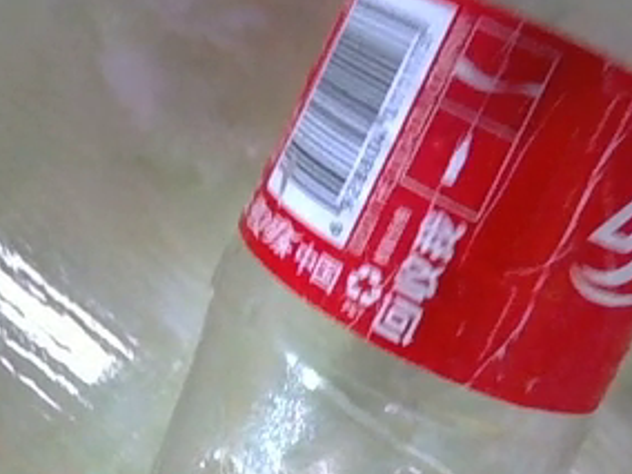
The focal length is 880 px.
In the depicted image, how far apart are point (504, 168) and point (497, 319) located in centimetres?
1.9

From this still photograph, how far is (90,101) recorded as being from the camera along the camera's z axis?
0.16 m

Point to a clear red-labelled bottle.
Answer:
(488, 203)

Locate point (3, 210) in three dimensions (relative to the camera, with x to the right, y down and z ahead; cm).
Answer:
(-5.8, -0.5, 16.6)

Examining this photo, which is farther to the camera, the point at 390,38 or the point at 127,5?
the point at 127,5

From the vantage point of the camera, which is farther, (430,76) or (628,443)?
(628,443)

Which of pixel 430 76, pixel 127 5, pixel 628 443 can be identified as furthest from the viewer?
pixel 628 443

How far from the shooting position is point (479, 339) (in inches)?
4.37

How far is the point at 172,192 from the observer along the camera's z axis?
167 mm

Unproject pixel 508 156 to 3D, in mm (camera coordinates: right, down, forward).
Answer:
(23, -10, 105)

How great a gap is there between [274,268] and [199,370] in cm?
5.8

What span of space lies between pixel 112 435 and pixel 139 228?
4.2 cm

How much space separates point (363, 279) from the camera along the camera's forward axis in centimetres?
11.3

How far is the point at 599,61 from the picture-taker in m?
0.10

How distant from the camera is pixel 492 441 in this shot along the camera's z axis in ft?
0.39

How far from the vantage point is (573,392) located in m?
0.12

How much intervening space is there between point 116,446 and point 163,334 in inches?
0.98

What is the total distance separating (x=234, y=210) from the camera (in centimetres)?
16.8
